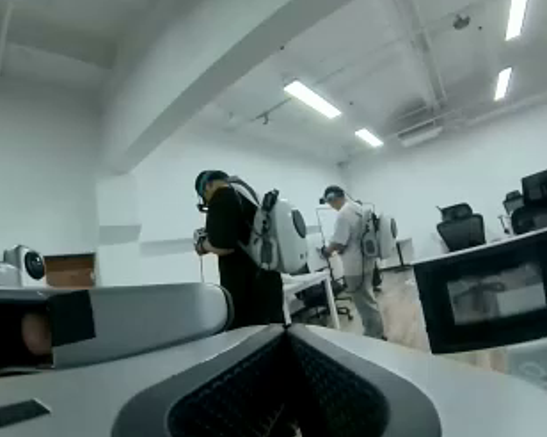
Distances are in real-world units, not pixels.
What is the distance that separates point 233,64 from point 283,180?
10.455ft

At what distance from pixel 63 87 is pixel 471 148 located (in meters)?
6.62

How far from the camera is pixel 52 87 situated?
2.08 metres

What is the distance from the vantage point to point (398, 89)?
4047 mm

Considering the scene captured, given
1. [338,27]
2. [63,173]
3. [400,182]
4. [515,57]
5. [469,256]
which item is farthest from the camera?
[400,182]

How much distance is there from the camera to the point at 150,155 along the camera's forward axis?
112.80 inches

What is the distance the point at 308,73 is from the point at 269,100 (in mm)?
687

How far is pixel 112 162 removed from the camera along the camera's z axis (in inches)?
88.28

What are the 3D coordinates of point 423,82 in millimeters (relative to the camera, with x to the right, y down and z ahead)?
(2545, -2281, 3771)

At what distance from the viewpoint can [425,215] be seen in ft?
16.70

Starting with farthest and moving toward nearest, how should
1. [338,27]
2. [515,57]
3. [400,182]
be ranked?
[400,182], [515,57], [338,27]

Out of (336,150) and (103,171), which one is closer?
(103,171)

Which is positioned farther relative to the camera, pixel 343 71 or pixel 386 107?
pixel 386 107

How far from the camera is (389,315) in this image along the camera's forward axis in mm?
3107

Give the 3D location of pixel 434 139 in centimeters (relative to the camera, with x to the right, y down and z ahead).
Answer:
(339.1, -162.4, 489.8)

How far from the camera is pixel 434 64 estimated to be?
10.988 ft

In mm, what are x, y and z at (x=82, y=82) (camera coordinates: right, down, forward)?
(-2071, -1389, 2322)

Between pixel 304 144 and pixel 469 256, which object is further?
pixel 304 144

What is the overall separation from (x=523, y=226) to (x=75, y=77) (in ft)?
12.60

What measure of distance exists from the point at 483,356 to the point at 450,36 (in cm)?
397.3

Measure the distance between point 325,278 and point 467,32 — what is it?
407.5cm

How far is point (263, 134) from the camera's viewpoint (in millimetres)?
4307

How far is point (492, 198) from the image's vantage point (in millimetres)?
4229
